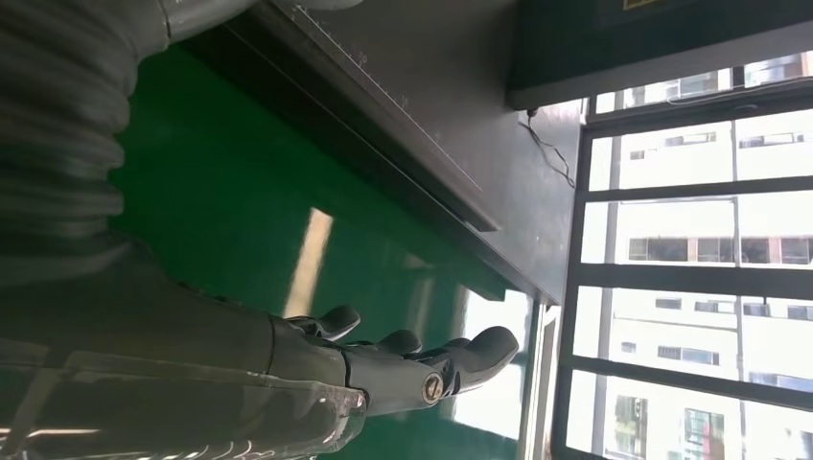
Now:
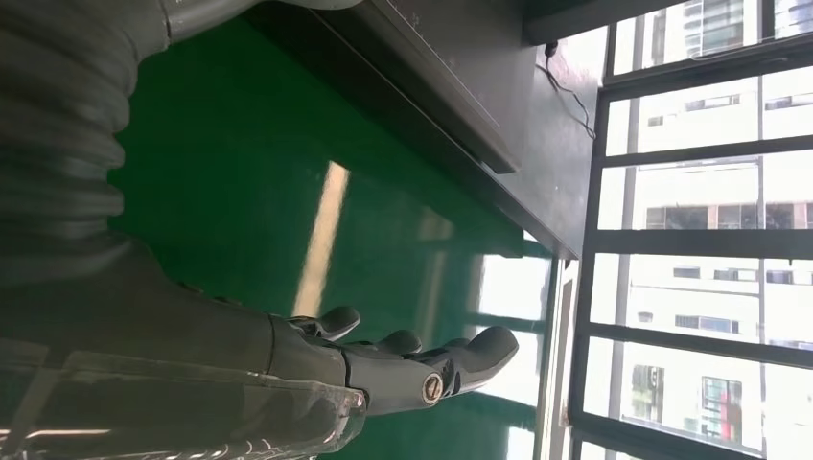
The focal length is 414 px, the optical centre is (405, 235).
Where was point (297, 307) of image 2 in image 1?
hidden
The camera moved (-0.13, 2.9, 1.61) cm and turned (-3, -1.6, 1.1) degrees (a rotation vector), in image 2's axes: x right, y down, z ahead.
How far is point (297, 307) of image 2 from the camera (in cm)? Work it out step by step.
Same point in image 1: hidden, so can't triangulate
Depth by eye ≈ 28.2 cm
